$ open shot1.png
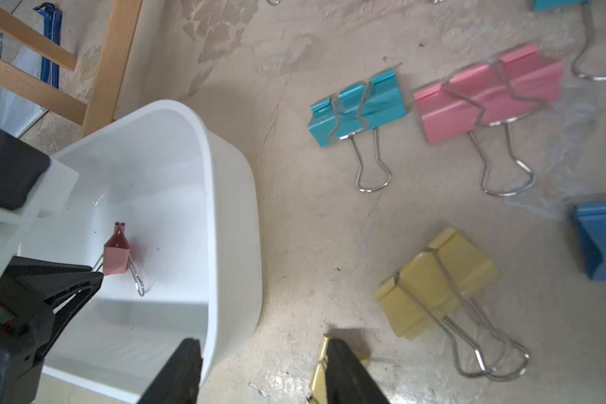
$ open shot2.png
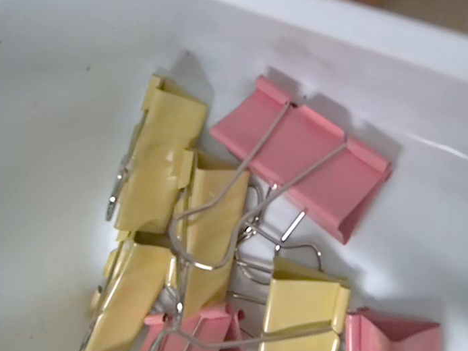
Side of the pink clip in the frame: right.
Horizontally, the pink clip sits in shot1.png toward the right.
